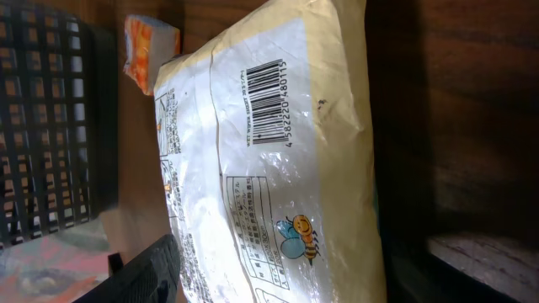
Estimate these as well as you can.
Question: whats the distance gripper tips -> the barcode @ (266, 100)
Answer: Around 5.1 centimetres.

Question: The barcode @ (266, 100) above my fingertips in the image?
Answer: Yes.

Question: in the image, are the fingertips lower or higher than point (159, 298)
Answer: Higher.

